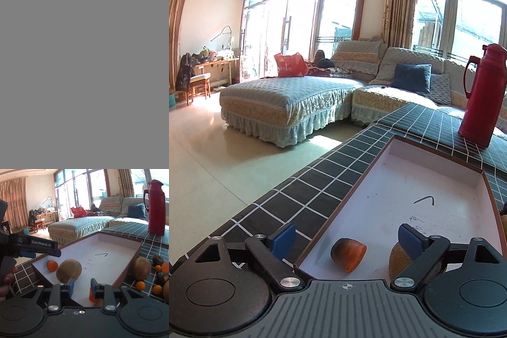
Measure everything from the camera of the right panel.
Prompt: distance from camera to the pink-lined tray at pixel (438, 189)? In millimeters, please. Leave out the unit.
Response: 310

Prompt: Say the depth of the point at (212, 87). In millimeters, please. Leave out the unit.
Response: 3355

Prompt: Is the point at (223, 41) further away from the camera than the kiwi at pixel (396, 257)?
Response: yes

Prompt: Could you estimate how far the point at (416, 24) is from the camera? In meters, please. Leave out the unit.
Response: 1.879

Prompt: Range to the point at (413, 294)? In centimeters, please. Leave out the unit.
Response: 5.0

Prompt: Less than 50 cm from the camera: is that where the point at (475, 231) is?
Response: yes

